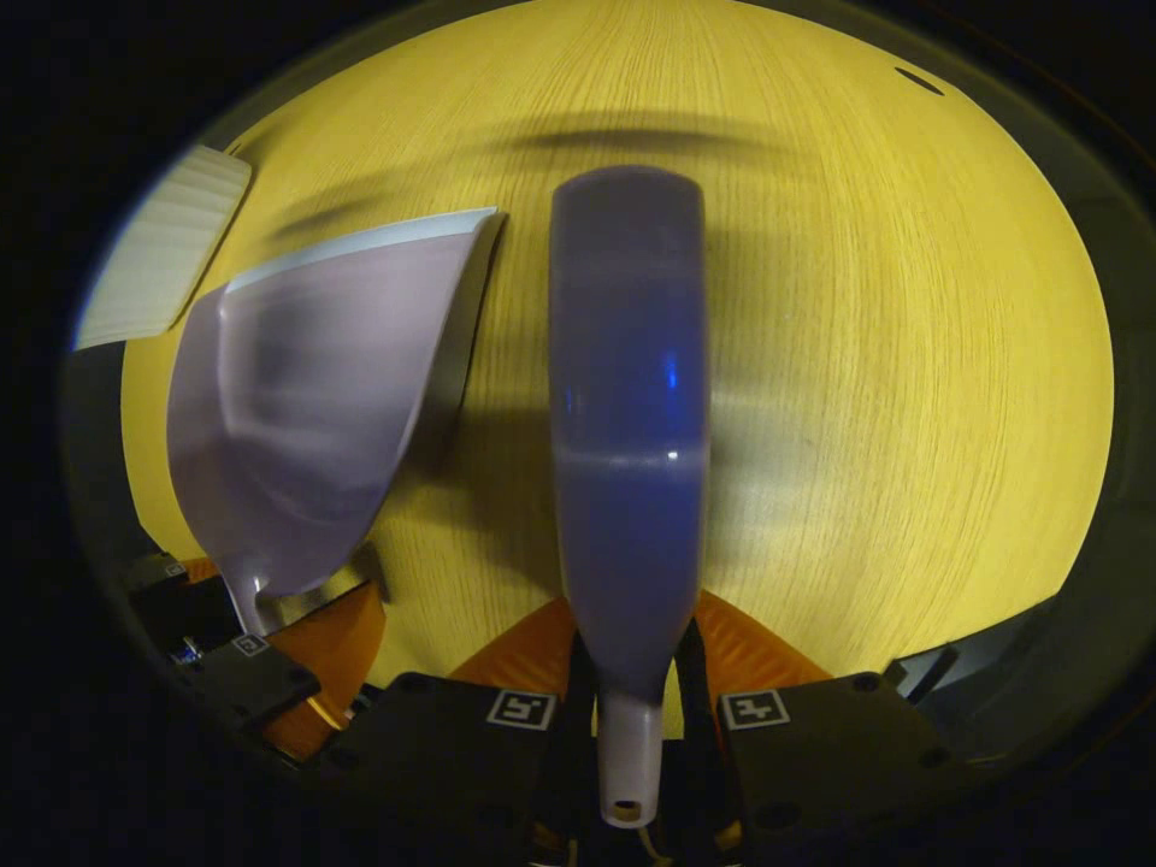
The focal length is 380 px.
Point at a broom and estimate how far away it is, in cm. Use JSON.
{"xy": [629, 397], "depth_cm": 7.9}
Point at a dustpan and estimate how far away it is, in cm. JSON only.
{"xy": [316, 397], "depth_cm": 13.3}
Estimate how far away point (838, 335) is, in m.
0.125
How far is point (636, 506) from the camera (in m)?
0.082
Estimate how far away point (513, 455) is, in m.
0.139
